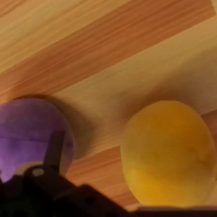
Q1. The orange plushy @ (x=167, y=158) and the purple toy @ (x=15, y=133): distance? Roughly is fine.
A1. They're about 9 centimeters apart.

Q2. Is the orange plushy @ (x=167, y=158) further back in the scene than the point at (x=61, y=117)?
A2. no

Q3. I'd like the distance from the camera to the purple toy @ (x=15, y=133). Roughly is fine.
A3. 18 centimeters or so.

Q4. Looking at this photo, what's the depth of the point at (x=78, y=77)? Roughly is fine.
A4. Roughly 21 centimeters.

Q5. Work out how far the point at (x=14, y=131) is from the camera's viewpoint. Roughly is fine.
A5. Depth: 18 centimeters.

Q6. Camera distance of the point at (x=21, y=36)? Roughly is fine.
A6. Depth: 20 centimeters.

